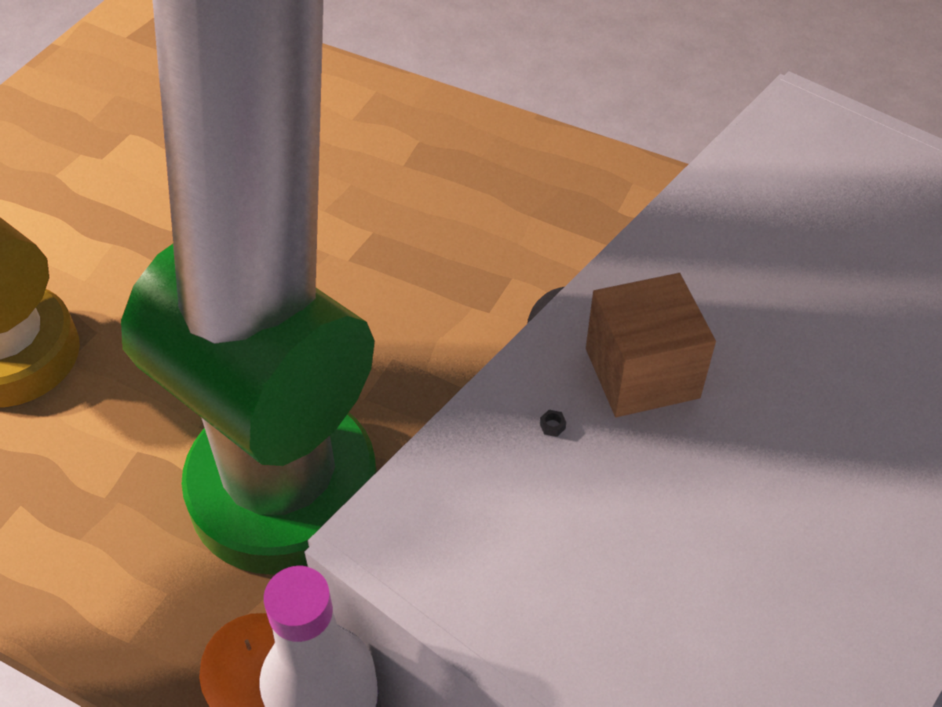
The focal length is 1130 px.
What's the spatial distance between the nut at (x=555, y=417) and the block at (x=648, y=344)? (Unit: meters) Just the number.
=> 0.069
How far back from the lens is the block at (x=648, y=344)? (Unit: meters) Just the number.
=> 0.601
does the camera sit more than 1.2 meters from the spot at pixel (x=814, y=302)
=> No.
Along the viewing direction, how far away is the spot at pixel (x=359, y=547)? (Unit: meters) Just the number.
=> 0.583
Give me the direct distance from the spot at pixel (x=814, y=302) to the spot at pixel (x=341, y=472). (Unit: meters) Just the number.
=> 0.337
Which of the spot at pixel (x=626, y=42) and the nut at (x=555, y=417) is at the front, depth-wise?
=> nut at (x=555, y=417)
